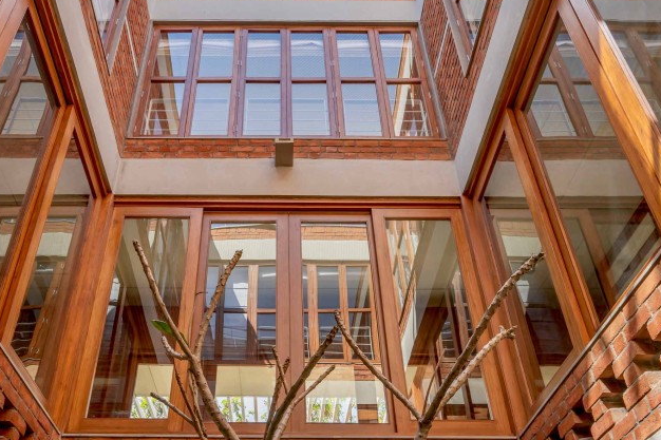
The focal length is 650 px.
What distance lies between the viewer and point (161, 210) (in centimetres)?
513

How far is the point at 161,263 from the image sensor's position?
193 inches

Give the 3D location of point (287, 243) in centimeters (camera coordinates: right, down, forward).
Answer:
(-34, 19, 501)

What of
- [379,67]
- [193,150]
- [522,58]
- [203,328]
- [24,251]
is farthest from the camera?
[379,67]

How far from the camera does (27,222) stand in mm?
3601

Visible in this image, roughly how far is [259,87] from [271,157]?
4.38 feet

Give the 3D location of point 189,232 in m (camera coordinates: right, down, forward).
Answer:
(-1.12, 0.11, 5.02)

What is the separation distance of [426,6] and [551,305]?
446 centimetres

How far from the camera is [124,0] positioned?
611 centimetres

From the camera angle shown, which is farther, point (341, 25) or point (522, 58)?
point (341, 25)

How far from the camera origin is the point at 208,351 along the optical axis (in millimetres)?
4461

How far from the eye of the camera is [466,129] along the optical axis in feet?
17.5

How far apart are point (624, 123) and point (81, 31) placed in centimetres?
343

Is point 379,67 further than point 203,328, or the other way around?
point 379,67

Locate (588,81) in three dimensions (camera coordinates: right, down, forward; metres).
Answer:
(1.34, -0.71, 3.57)

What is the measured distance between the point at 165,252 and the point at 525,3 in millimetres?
3030

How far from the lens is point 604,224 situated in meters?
3.47

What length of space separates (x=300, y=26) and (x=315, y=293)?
13.1 feet

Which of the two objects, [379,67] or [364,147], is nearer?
[364,147]

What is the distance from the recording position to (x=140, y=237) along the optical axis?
5035mm

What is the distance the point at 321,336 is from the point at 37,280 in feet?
6.16

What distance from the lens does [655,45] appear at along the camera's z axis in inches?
124

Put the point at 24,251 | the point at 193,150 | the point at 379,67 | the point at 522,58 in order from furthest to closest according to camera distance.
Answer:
the point at 379,67 > the point at 193,150 > the point at 522,58 > the point at 24,251
